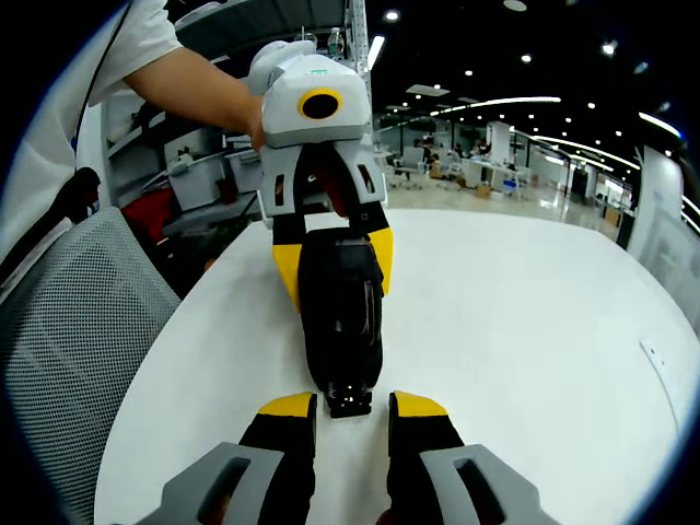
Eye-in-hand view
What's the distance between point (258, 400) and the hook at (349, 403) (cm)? 7.1 cm.
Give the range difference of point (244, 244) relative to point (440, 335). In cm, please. 19.6 cm.
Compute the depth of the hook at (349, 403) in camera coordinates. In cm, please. 12.3 cm.
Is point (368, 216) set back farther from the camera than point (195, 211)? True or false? False.
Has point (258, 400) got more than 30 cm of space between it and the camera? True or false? False.
